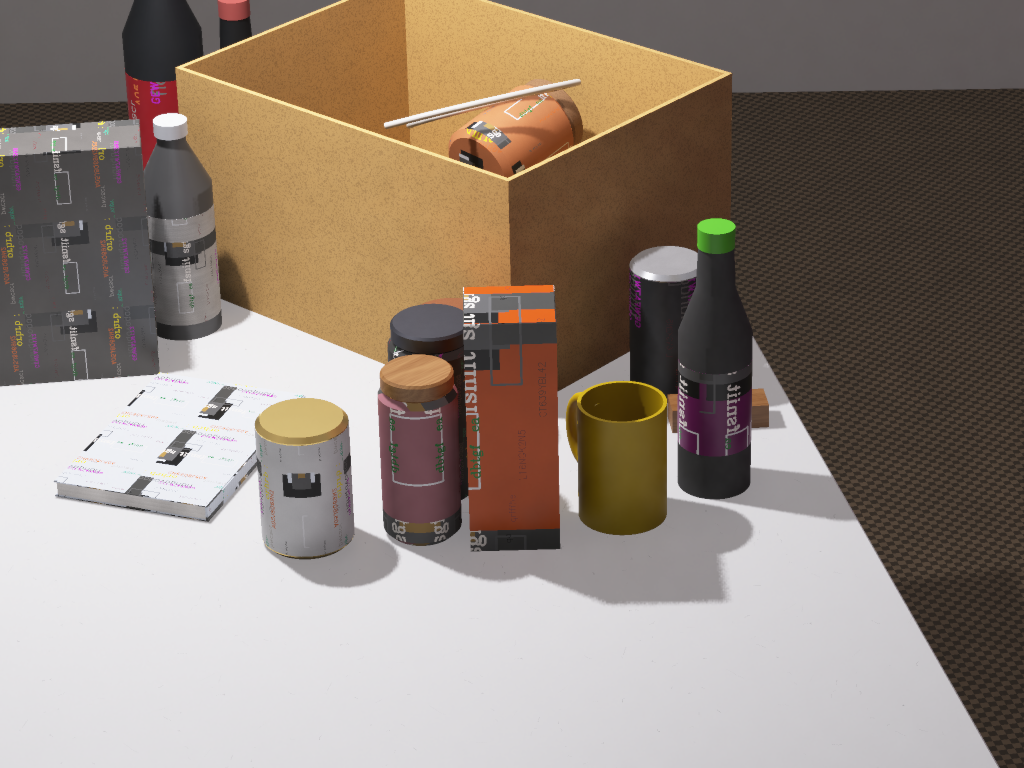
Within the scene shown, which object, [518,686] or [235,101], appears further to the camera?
[235,101]

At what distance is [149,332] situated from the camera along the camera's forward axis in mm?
2759

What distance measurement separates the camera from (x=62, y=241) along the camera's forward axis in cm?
270.9

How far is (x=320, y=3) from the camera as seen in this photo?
547.5cm

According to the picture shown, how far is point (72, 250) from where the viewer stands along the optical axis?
8.903 feet

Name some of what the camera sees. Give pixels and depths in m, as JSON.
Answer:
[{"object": "can", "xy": [659, 313], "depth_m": 2.668}]

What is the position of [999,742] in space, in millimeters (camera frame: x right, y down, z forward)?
(580, 427, 3747)

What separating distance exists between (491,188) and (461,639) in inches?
16.65

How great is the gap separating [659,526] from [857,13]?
3.077m

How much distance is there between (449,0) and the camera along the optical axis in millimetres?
2992

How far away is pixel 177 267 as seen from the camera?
110.36 inches

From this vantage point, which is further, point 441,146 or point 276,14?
point 276,14

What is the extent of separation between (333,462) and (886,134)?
304.6 centimetres

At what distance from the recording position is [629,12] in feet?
17.961

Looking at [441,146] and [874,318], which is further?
[874,318]

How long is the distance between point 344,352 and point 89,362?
0.226m

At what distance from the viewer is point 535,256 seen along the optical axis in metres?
2.653

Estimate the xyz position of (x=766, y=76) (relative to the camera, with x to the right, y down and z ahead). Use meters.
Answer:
(0.447, -0.540, 5.526)
